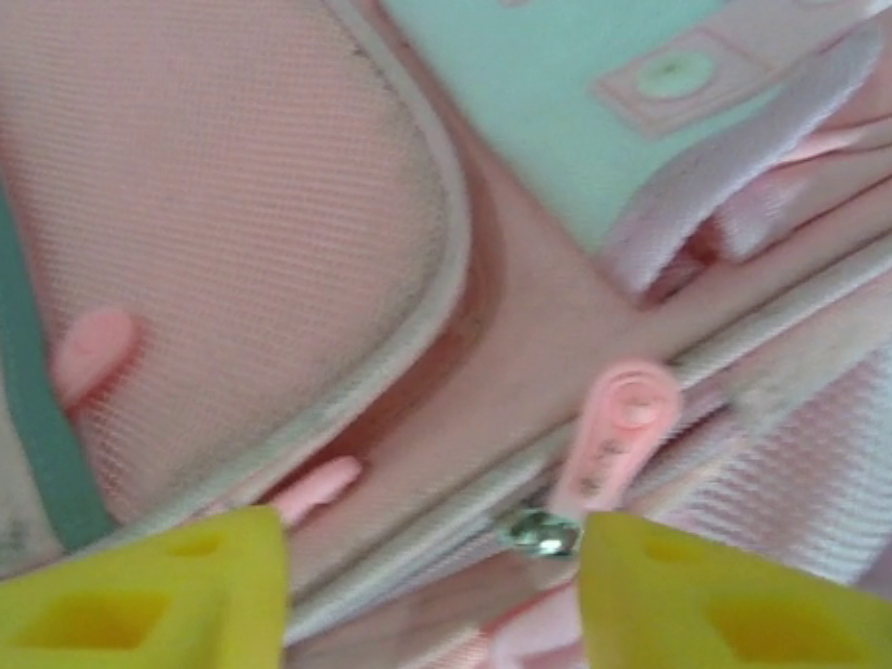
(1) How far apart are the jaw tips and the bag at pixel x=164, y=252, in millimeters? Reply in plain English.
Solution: The distance from the fingertips to the bag at pixel x=164, y=252 is 100 millimeters.
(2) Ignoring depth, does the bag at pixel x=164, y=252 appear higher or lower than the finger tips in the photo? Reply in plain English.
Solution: The bag at pixel x=164, y=252 is higher in the photo.
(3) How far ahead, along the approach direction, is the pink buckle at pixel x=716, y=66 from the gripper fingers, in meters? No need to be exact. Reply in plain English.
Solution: Along the tool axis, the pink buckle at pixel x=716, y=66 sits beyond the tool tip by 0.08 meters.
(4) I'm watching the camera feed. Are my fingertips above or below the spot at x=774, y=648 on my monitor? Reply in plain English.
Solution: In the photo, the fingertips are above the spot at x=774, y=648.
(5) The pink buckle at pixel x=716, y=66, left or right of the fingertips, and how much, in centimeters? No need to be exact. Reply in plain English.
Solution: To line the gripper up with the pink buckle at pixel x=716, y=66, it needs to move 5 centimeters to the right.
